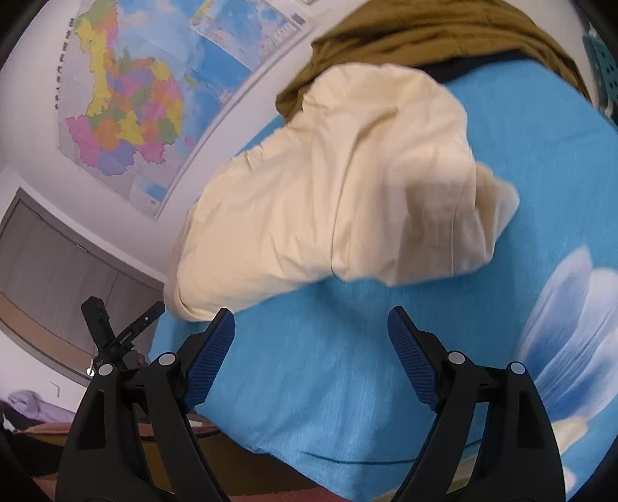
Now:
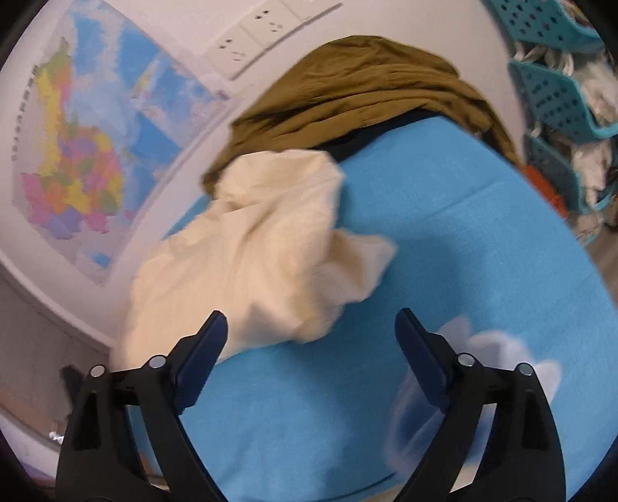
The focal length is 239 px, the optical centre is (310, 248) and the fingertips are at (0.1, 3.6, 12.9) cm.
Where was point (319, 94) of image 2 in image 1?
[413, 19]
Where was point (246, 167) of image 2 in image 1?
[340, 77]
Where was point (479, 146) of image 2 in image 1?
[579, 97]
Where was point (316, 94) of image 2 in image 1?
[411, 18]
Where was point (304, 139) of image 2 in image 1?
[402, 58]
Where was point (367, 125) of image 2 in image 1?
[467, 55]
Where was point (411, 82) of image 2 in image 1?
[507, 23]
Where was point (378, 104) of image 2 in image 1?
[476, 37]
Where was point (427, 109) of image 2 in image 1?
[523, 52]
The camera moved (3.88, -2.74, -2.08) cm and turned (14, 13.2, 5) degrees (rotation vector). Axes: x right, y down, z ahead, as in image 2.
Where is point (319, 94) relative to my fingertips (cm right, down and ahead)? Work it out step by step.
Same point in image 1: (413, 19)
Lens distortion: too large to triangulate
Estimated depth ≈ 24.3 cm
Right of the camera ≈ 1.1 cm
Down from the camera ≈ -18.4 cm
Offset = (right, down, depth) − fingertips = (1.1, -18.4, 24.3) − (0.1, 3.6, 12.9) = (1.0, -22.0, 11.4) cm
Between the fingers? no
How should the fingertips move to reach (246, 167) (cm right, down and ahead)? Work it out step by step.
Same point in image 1: (340, 77)
Lens distortion: too large to triangulate
Estimated depth ≈ 24.2 cm
Right of the camera ≈ -6.9 cm
Down from the camera ≈ -8.8 cm
Offset = (right, down, depth) − fingertips = (-6.9, -8.8, 24.2) − (0.1, 3.6, 12.9) = (-7.0, -12.4, 11.3) cm
Between the fingers? no
